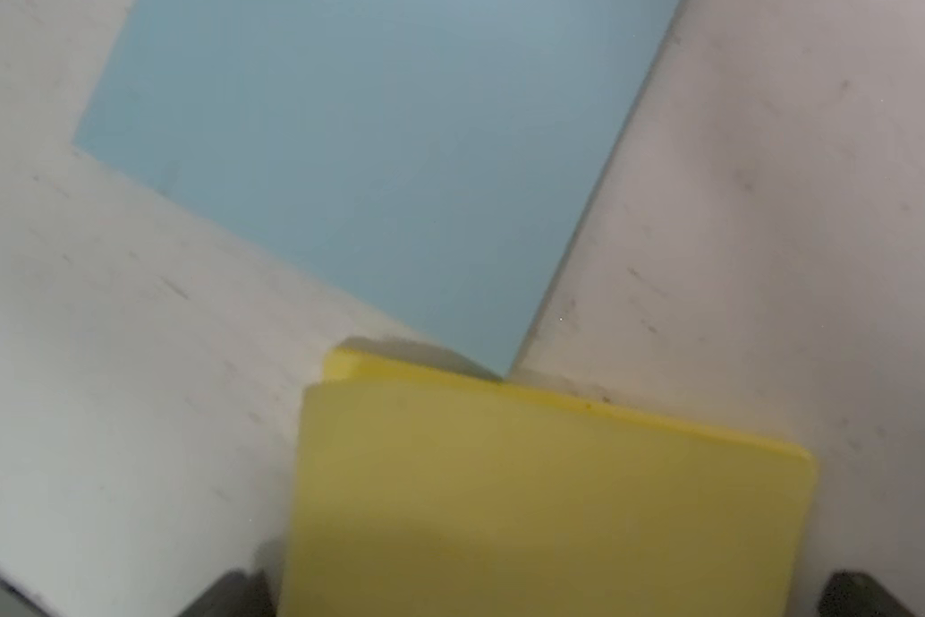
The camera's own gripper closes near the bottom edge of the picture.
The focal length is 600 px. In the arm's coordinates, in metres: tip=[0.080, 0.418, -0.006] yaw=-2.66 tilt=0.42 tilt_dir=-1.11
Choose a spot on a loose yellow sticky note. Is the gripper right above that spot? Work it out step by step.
Loose yellow sticky note: pixel (549, 493)
Going straight down, the gripper lands at: (533, 608)
Offset right in the picture: about 0.001 m
Offset up in the picture: about 0.022 m
Picture right, in the arm's axes = (cos(yaw), sin(yaw)) = (cos(-2.66), sin(-2.66)) = (-0.886, -0.463)
Picture up, in the arm's axes = (-sin(yaw), cos(yaw)) = (0.463, -0.886)
Move = offset right * picture right + offset up * picture up = 0.001 * (-0.886, -0.463) + 0.022 * (0.463, -0.886) = (0.009, -0.020) m
New position = tip + move = (0.080, 0.418) + (0.009, -0.020) = (0.089, 0.398) m
Distance to move = sqrt(0.009^2 + (-0.020)^2) = 0.022 m
Lined up (within 0.02 m)? 0.022 >= 0.02, so no
